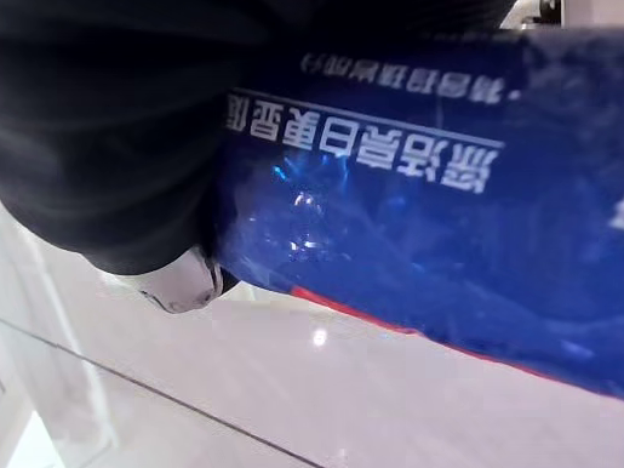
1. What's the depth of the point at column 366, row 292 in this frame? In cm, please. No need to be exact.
6 cm.
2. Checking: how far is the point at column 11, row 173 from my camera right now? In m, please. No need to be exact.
I'd estimate 0.05 m.
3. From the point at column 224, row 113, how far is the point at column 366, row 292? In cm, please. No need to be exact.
Roughly 4 cm.
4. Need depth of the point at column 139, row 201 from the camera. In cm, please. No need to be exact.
The depth is 6 cm.
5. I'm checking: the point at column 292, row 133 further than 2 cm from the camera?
Yes
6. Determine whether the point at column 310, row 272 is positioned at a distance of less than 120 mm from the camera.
Yes
